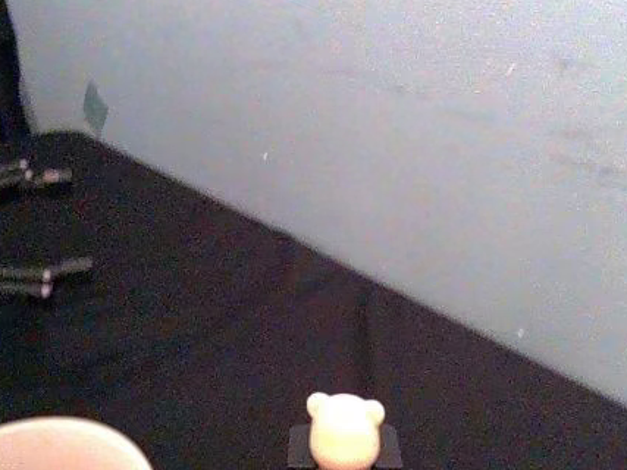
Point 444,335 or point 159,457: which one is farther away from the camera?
point 444,335
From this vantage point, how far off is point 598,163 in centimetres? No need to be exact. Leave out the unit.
36
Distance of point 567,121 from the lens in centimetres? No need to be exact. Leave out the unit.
37
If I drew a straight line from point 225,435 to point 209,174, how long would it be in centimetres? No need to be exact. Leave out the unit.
35
